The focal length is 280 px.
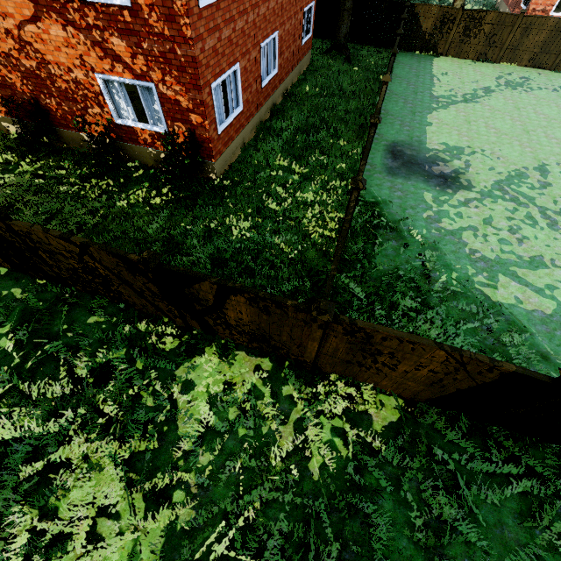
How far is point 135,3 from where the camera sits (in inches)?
261

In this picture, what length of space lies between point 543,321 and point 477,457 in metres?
4.14

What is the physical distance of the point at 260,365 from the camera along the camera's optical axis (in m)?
6.19

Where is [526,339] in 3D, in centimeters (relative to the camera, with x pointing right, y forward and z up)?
(592, 675, -142)

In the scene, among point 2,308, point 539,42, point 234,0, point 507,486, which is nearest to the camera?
point 507,486

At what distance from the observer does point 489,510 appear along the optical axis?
4.81m

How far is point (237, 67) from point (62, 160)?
6.69m

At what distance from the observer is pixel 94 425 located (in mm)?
5320

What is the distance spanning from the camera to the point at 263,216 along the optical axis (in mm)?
9008

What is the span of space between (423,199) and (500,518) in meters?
8.63

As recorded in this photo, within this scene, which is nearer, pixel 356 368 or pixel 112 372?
pixel 356 368

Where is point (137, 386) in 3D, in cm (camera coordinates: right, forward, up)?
(-295, 577, -217)

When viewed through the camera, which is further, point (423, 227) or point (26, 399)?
point (423, 227)

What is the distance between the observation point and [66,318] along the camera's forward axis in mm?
6754

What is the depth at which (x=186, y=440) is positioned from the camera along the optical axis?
17.0 feet

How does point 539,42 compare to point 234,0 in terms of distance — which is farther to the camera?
point 539,42

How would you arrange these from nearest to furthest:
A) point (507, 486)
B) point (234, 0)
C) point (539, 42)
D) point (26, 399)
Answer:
point (507, 486)
point (26, 399)
point (234, 0)
point (539, 42)

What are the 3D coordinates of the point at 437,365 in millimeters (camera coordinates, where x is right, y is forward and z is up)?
(2454, 4375, -1319)

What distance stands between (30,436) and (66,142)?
10734mm

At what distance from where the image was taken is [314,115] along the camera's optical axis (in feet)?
43.0

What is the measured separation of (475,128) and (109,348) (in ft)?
55.4

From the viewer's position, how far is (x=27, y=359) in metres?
6.21

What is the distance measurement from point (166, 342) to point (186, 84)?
273 inches
